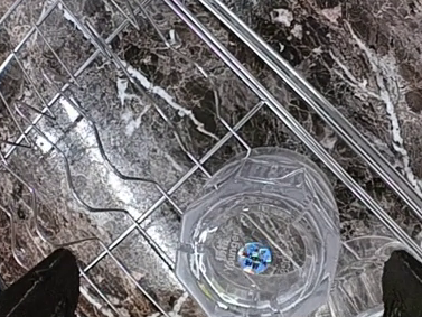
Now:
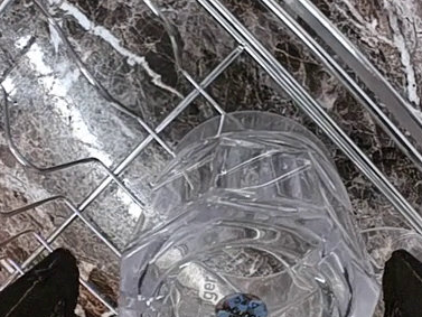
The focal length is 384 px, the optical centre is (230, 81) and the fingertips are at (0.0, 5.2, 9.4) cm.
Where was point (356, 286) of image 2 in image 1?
[327, 240]
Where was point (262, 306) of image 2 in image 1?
[268, 253]
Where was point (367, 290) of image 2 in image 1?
[334, 242]
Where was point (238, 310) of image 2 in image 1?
[252, 256]
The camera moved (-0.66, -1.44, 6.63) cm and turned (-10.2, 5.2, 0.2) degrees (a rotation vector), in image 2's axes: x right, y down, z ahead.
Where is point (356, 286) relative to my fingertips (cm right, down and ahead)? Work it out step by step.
In image 1: (327, 240)
Lens distortion: too large to triangulate
Estimated depth ≈ 8.0 cm
Right of the camera ≈ 3.0 cm
Down from the camera ≈ 4.9 cm
From the fingertips = (right, down, depth) − fingertips = (3.0, 4.9, 8.0) − (0.0, 5.2, 9.4) = (3.0, -0.3, -1.4) cm
Would closing now pinch that exact spot? maybe
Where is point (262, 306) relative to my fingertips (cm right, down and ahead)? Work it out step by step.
In image 1: (268, 253)
Lens distortion: too large to triangulate
Estimated depth ≈ 8.3 cm
Right of the camera ≈ 0.8 cm
Down from the camera ≈ 5.5 cm
From the fingertips = (right, down, depth) − fingertips = (0.8, 5.5, 8.3) − (0.0, 5.2, 9.4) = (0.8, 0.3, -1.1) cm
Would closing now pinch that exact spot? yes
